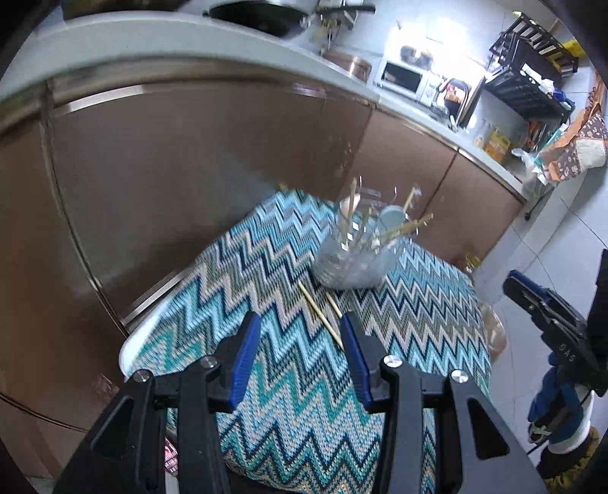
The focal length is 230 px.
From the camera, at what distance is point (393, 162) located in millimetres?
1009

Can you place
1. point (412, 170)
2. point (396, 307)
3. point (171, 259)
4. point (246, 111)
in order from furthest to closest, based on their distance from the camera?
point (412, 170) > point (396, 307) > point (171, 259) > point (246, 111)

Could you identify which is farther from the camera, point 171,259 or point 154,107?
point 171,259

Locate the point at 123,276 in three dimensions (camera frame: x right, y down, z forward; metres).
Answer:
(-0.238, 0.027, 0.247)

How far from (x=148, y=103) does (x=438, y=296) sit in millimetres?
589

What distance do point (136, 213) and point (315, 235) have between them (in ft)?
1.126

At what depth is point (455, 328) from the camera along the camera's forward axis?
387mm

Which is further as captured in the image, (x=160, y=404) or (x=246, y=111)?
(x=246, y=111)

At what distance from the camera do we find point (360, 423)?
228 millimetres

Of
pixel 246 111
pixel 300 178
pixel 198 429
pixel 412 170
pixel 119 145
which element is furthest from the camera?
pixel 412 170

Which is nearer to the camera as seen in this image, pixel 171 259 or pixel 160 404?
pixel 160 404

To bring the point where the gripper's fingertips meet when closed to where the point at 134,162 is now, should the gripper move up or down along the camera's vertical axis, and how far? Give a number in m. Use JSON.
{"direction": "up", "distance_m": 0.133}

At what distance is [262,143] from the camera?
15.06 inches

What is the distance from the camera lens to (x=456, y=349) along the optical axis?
1.135 feet

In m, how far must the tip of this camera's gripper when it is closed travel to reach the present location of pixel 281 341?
0.181

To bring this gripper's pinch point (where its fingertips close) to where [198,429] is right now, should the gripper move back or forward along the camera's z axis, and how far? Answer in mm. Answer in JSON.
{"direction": "back", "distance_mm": 84}

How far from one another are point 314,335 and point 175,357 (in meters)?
0.187

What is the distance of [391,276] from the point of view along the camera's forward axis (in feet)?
1.483

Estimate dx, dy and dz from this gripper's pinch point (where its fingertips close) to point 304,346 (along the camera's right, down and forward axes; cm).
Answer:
(0.6, 8.6, 16.4)

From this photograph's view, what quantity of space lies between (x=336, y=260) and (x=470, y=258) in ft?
3.337

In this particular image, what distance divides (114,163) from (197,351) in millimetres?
231

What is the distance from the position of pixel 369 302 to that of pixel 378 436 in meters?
0.225

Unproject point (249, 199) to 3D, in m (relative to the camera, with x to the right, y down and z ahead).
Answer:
(-0.103, -0.115, 0.459)

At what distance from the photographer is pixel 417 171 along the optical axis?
0.971 meters

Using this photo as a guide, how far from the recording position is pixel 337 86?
1.580ft

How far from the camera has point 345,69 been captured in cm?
103.3

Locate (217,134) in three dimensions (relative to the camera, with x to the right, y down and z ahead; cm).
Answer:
(-11.4, -16.6, 27.4)
